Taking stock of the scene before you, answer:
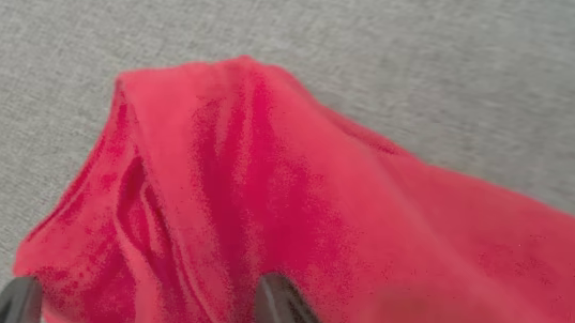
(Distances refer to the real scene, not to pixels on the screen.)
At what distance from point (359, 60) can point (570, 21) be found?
0.056 metres

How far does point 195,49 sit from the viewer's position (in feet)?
0.580

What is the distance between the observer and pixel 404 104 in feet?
0.541

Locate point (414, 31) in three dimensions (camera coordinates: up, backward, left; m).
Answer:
(0.037, -0.174, -0.035)

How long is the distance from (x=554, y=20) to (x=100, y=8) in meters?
0.140

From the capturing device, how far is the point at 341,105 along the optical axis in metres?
0.166

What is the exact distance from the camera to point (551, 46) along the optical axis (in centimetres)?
17.0

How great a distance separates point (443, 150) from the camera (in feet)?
0.523

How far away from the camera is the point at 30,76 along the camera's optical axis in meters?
0.179

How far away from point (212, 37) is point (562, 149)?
0.334 feet

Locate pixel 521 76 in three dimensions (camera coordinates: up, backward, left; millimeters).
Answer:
(22, -166, -61)

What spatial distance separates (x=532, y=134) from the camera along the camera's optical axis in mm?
160

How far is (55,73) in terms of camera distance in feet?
0.587

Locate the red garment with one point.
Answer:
[413,264]
